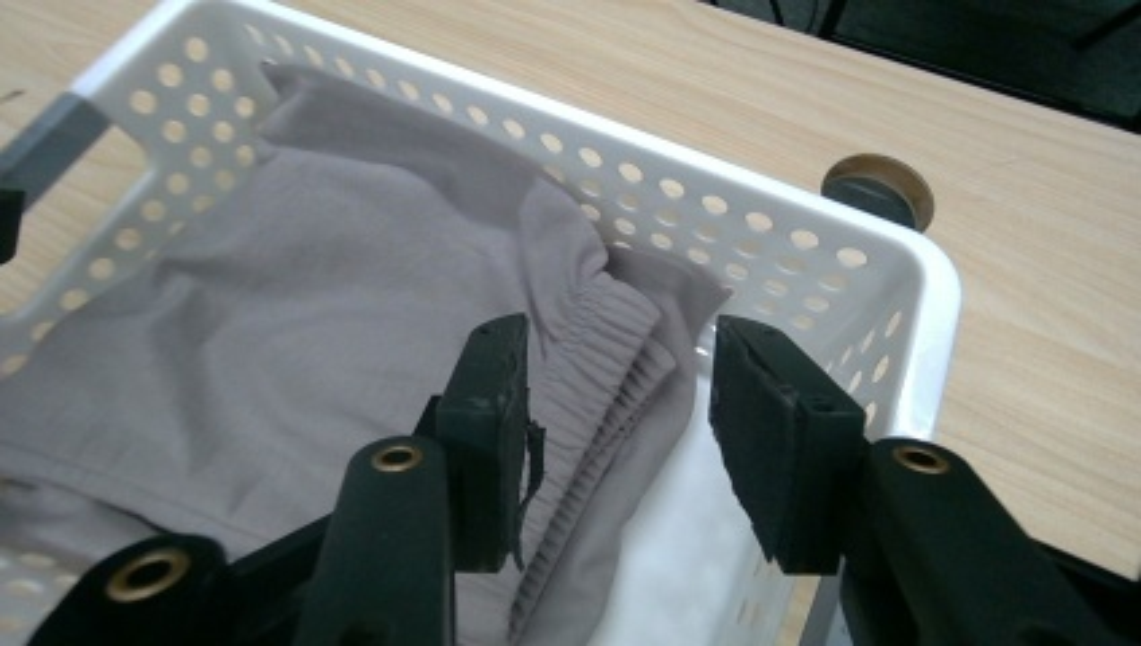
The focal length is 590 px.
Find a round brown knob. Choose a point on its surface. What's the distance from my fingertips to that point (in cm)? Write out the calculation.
Where the fingertips would meet: pixel (615, 356), depth ~ 11.2 cm
Round brown knob: pixel (878, 187), depth ~ 27.3 cm
Forward = object depth - fingertip depth = 27.3 - 11.2 = 16.1 cm
Right of the fingertips ~ 13.6 cm
Down from the fingertips ~ -7.0 cm
Distance = sqrt(forward**2 + right**2 + down**2) = sqrt(16.1**2 + 13.6**2 + (-7.0)**2) = 22.2 cm
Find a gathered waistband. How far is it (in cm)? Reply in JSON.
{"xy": [606, 335], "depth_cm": 20.3}
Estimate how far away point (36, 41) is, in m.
0.34
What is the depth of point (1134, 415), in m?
0.22
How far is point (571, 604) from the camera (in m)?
0.20
